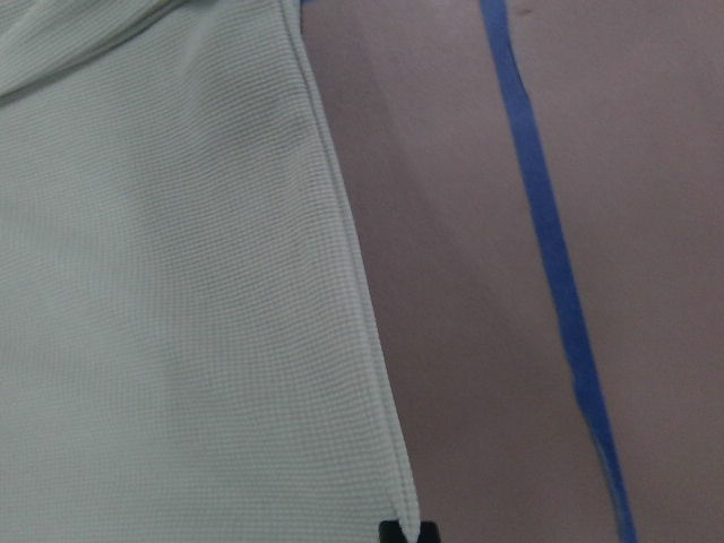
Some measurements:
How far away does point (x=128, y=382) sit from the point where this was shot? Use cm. approx. 21.9 cm
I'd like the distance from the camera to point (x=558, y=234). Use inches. approx. 8.0 in
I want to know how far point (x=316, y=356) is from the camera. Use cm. approx. 19.0 cm
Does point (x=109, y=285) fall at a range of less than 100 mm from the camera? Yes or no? no
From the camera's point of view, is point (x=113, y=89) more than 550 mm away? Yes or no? no
